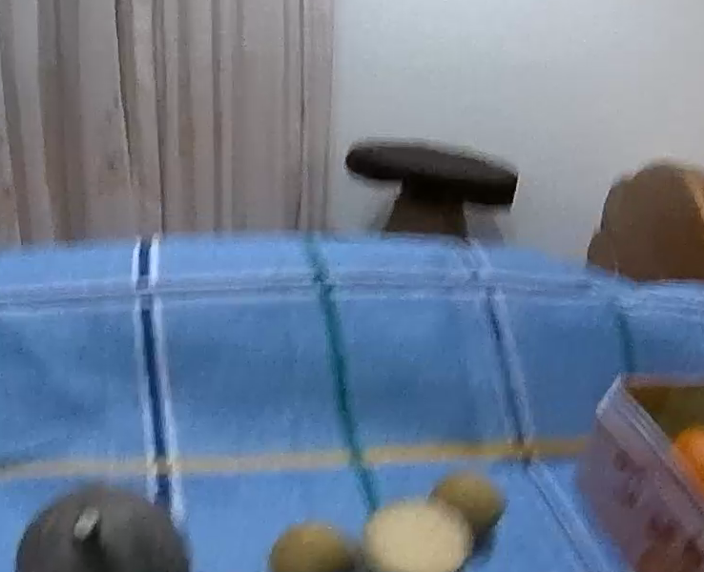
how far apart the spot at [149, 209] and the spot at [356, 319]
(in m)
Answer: 1.22 m.
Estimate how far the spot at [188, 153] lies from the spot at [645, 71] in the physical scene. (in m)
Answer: 1.85 m.
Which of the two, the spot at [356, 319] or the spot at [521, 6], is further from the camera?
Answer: The spot at [521, 6].
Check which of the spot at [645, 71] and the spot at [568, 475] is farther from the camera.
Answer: The spot at [645, 71].
